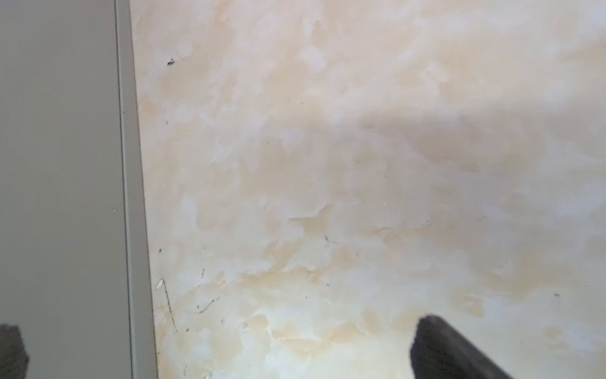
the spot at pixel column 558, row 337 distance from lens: 20 centimetres
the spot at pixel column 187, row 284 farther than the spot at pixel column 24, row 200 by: 7 centimetres
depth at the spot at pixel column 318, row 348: 24 centimetres
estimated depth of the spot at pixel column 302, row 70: 29 centimetres
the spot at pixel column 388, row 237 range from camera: 24 centimetres
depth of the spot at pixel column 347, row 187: 25 centimetres
